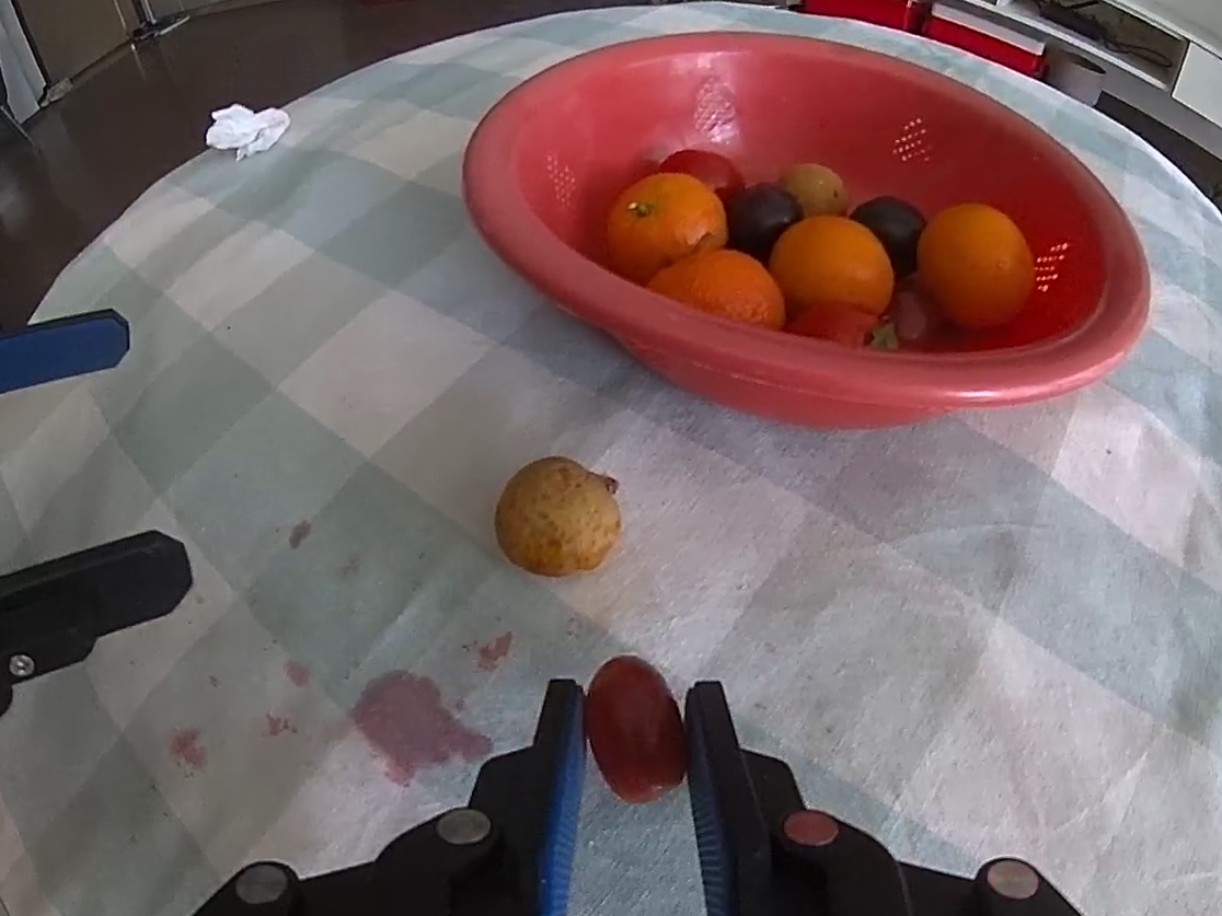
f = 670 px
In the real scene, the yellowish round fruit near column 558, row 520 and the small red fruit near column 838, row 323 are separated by 8.4 centimetres, point to point.
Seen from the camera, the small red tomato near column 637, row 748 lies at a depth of 11.1 centimetres.
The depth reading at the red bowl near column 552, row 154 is 18.1 centimetres.
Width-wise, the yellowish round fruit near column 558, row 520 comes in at 2.7 centimetres.
